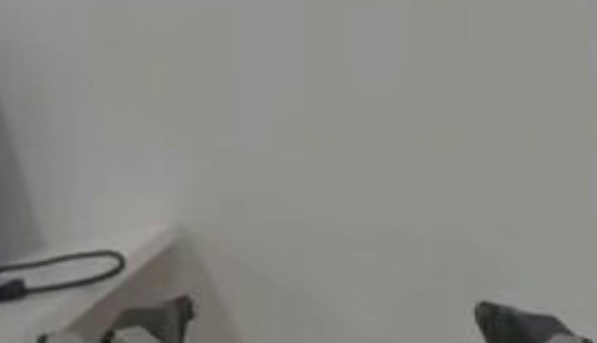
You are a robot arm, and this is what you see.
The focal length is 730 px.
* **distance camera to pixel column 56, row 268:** 610 mm.
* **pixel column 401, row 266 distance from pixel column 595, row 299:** 168 mm.
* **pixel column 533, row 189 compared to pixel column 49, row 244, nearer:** Pixel column 533, row 189.
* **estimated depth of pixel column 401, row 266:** 658 mm.
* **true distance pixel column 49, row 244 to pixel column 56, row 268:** 135 mm.
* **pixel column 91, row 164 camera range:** 711 mm.
